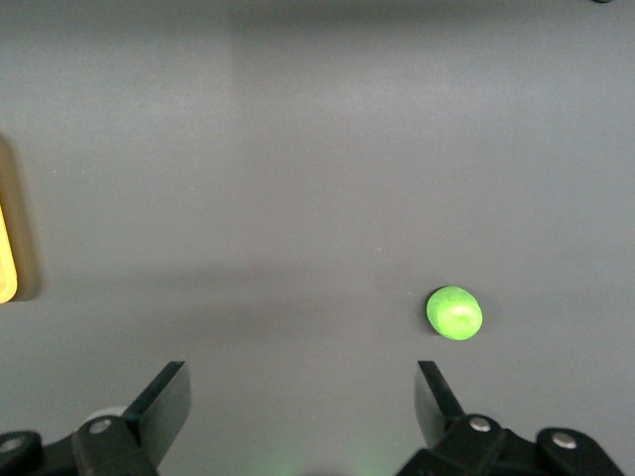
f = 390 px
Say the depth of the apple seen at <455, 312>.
21.2 inches
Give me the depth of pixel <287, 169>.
22.1 inches
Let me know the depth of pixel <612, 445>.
25.6 inches
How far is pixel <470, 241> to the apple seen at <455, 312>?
4.5 inches
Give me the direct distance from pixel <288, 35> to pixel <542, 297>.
21.5 inches
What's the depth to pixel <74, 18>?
20.6 inches
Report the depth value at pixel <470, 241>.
22.8 inches
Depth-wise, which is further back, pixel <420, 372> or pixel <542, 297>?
pixel <542, 297>
